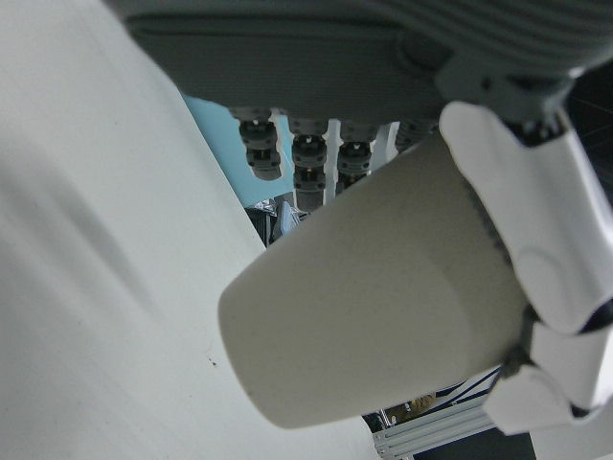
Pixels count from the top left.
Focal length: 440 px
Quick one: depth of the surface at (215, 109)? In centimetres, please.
57.2cm.
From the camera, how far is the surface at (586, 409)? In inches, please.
3.5in.
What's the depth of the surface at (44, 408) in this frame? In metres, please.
0.188m.
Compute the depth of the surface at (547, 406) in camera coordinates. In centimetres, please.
9.4cm.
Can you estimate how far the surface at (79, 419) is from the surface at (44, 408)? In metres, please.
0.020m.
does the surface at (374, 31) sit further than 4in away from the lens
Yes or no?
No.
